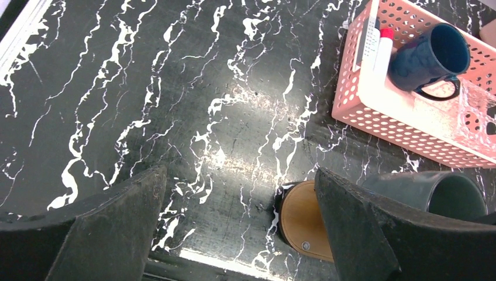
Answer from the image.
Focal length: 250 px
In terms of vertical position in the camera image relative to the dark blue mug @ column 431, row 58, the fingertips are further down.
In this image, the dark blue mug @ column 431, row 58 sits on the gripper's right.
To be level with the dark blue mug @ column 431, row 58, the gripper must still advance 10.4 inches.
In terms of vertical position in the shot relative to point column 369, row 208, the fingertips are further up.
